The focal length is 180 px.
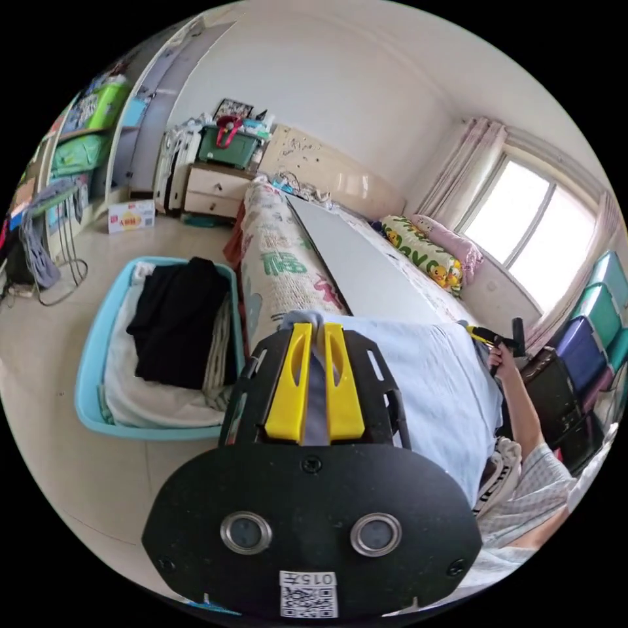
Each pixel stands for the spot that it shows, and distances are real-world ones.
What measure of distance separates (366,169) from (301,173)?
3.450ft

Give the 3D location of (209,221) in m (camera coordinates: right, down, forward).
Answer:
(-1.154, -1.070, 1.617)

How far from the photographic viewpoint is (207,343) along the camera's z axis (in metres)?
0.502

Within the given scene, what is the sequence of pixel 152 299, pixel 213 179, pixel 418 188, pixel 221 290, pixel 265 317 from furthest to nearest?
pixel 418 188
pixel 213 179
pixel 221 290
pixel 152 299
pixel 265 317

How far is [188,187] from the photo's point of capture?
1.255 metres

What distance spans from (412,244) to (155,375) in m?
2.470

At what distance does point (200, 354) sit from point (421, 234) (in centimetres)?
260.0

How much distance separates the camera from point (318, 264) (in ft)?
1.866

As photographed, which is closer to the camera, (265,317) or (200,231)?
(265,317)

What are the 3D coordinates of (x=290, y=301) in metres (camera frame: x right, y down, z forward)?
(-0.052, -0.039, 0.379)

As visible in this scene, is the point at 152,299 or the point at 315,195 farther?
the point at 315,195

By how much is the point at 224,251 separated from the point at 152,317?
0.931 m

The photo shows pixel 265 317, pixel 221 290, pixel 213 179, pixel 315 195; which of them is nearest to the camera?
pixel 265 317

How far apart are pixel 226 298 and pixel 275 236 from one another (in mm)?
320

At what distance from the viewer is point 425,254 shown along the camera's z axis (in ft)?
5.833

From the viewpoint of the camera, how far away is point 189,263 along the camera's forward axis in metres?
0.607

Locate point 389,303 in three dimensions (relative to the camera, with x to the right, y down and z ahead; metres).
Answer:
(0.227, -0.054, 0.537)

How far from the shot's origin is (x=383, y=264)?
89.8cm

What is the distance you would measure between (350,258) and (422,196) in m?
3.094

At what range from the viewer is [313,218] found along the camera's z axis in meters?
1.024

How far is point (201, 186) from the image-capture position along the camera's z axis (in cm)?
130.5

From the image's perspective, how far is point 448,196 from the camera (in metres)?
2.030

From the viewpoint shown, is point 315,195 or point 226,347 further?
point 315,195
